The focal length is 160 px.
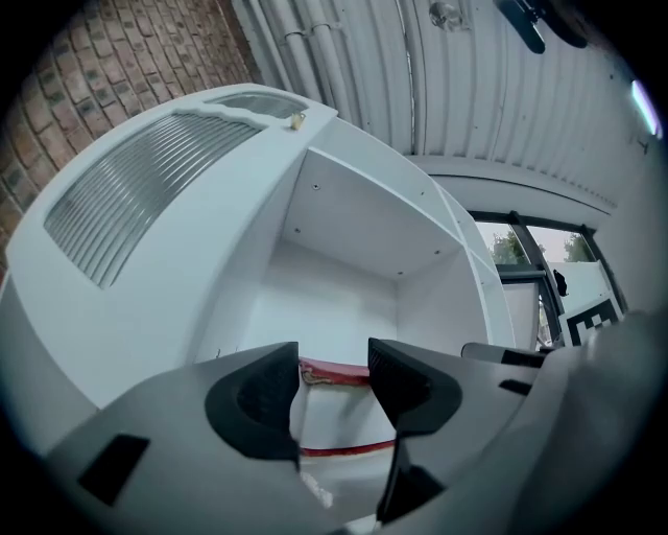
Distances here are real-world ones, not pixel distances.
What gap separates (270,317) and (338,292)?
0.181 m

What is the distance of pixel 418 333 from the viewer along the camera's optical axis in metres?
0.362

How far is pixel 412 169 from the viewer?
476 millimetres

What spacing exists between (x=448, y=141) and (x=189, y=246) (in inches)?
76.05

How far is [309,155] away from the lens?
0.703 feet

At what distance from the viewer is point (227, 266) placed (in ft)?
0.285

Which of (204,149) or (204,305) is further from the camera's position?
(204,149)

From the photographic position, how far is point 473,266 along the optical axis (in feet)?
0.956

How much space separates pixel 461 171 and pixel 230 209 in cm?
180.3

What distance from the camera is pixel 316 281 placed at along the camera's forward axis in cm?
40.1

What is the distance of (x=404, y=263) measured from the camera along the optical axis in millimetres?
416

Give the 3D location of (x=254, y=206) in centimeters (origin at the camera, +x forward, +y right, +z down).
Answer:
(10.6, -5.7, -4.3)

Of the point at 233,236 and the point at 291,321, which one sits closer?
the point at 233,236

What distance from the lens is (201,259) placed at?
7.5 cm

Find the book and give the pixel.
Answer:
(337, 413)

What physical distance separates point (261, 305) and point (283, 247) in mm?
159

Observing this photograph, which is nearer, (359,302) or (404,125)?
(359,302)

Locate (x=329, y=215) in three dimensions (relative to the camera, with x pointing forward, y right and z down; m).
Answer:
(0.316, -0.005, -0.101)
